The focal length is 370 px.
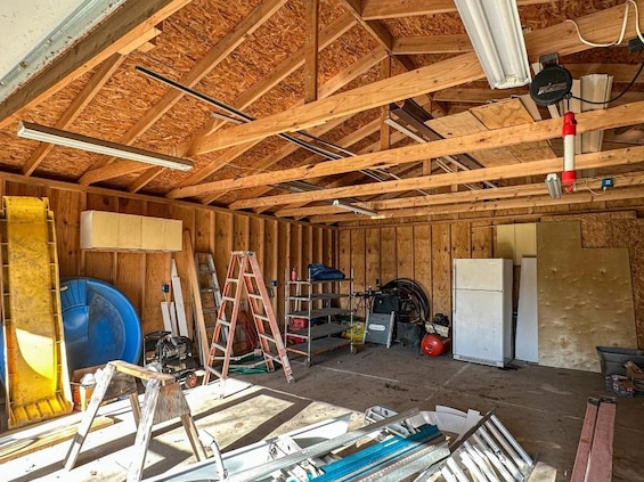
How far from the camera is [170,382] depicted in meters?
2.34

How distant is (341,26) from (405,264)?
588cm

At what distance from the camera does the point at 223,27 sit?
2.77m

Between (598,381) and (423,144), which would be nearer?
(423,144)

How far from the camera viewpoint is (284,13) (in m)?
2.74

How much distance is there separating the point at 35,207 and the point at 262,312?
3733 millimetres

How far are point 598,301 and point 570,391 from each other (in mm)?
1881

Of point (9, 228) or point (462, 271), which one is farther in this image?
point (462, 271)

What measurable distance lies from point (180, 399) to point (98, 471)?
1.07m

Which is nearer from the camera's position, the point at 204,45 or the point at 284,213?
the point at 204,45

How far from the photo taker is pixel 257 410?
12.6 ft

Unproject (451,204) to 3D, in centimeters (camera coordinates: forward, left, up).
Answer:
(674, -235, 66)

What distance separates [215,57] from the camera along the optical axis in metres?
2.87

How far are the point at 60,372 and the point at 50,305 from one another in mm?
710

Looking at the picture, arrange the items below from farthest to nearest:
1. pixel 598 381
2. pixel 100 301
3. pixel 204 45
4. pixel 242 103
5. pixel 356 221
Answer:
1. pixel 356 221
2. pixel 598 381
3. pixel 100 301
4. pixel 242 103
5. pixel 204 45

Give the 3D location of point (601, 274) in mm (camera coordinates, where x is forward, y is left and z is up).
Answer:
(5905, -4363, -521)

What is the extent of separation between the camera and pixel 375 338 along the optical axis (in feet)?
24.0

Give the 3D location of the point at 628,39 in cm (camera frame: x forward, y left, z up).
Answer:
(188, -151, 100)

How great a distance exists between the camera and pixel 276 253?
7.22 metres

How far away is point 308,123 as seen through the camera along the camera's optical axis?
2.65 meters

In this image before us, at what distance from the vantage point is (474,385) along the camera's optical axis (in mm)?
4883

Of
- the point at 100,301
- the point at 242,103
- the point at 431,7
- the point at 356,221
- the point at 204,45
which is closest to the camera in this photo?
the point at 431,7

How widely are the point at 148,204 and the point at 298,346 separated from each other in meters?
3.31
